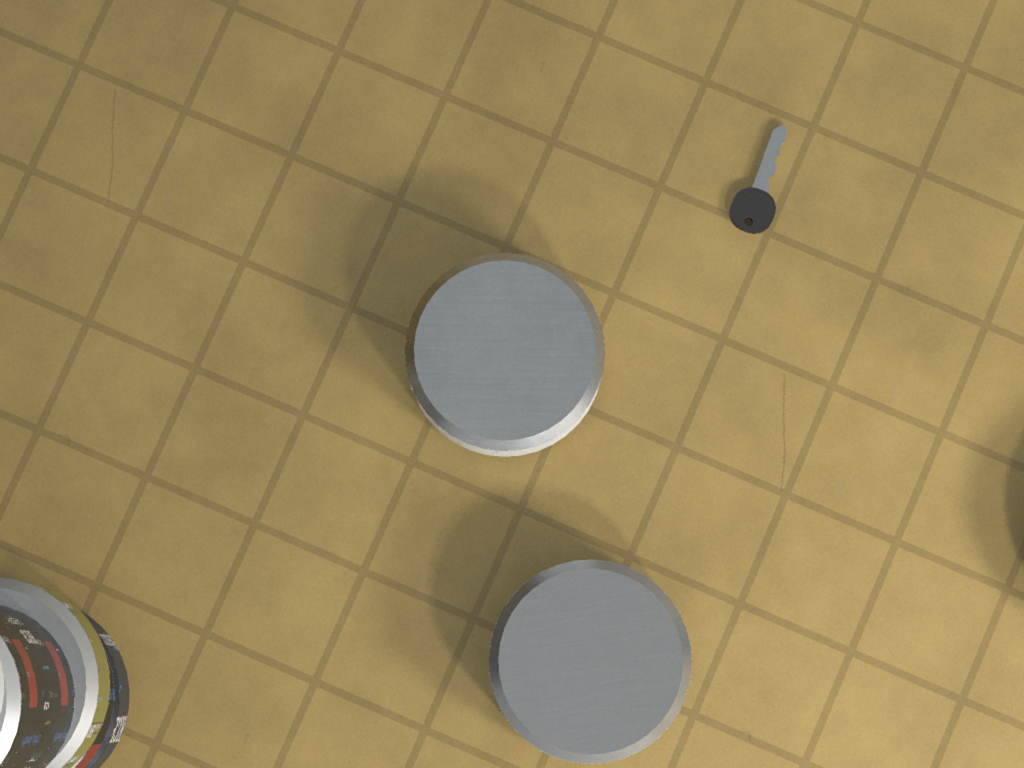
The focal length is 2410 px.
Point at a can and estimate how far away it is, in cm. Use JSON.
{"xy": [504, 354], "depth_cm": 102.1}
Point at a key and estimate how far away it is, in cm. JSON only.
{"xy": [758, 195], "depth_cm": 106.1}
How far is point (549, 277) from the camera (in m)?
1.025
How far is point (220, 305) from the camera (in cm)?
106.0
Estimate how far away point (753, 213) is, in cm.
106.0
